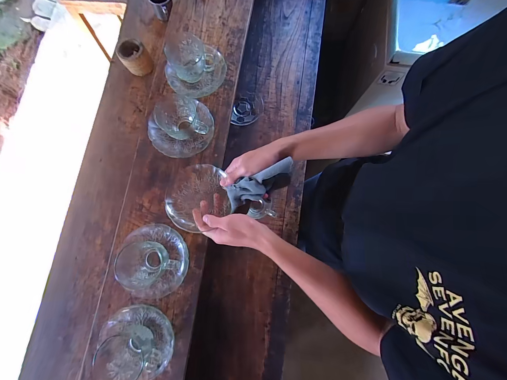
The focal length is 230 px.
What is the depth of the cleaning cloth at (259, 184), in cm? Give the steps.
Edges: (226, 192), (293, 162)
Physical span ≈ 13.3 cm
Span in pixels = √((293 − 226)² + (192 − 162)²) = 73 px
Depth = focal length × physical span / span in pixels = 230 × 13.3 / 73 = 41.9 cm
